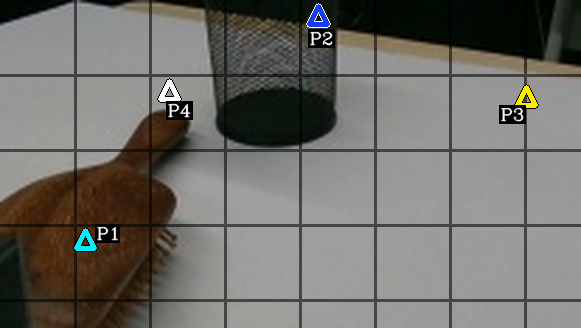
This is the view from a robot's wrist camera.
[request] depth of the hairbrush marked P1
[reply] 23 cm.
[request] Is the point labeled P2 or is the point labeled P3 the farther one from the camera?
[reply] The farther one is the point labeled P3.
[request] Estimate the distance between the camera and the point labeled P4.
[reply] 47 cm from the camera.
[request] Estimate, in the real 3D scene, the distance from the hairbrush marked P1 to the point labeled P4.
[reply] roughly 26 cm
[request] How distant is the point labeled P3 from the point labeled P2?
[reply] Roughly 18 cm in a straight line.
